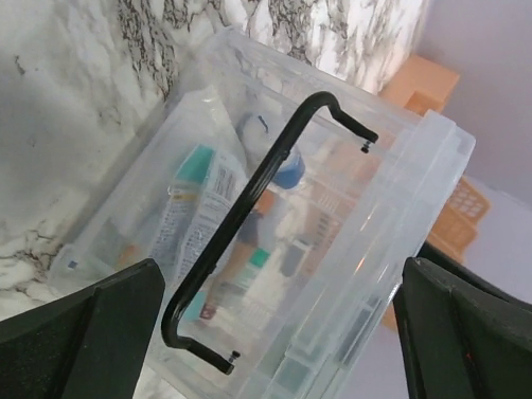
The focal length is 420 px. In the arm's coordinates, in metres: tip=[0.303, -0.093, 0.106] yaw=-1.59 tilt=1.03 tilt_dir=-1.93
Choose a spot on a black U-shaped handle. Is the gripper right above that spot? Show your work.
Black U-shaped handle: at (323, 98)
Spot straight below the gripper: (87, 144)
Error right in the picture ≈ 0.057 m
Error up in the picture ≈ 0.022 m
Picture right, in the arm's axes = (cos(yaw), sin(yaw)) = (cos(-1.59), sin(-1.59)) = (-0.019, -1.000)
Picture up, in the arm's axes = (-sin(yaw), cos(yaw)) = (1.000, -0.019)
Move = error right * picture right + error up * picture up = 0.057 * (-0.019, -1.000) + 0.022 * (1.000, -0.019) = (0.021, -0.057) m
Target = tip + move = (0.303, -0.093) + (0.021, -0.057) = (0.324, -0.150) m
Length of the move = sqrt(0.021^2 + (-0.057)^2) = 0.061 m
Lined up (within 0.02 m)? 0.061 >= 0.02, so no
